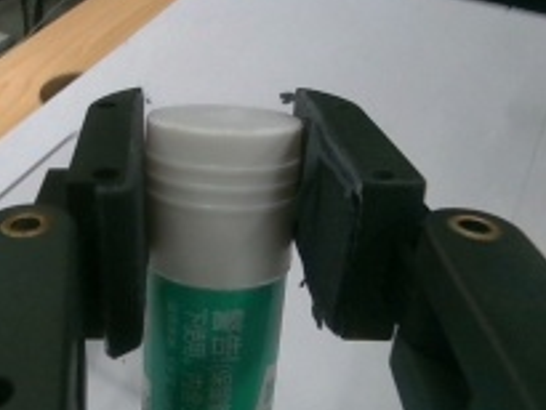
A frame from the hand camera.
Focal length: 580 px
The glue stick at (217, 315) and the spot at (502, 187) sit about 297 mm from each other.
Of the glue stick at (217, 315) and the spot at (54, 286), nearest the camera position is the spot at (54, 286).
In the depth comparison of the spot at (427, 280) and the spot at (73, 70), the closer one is the spot at (427, 280).
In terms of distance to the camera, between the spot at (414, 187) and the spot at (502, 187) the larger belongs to the spot at (502, 187).
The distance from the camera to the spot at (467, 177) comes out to 366 mm.
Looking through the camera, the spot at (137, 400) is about 254 mm away.
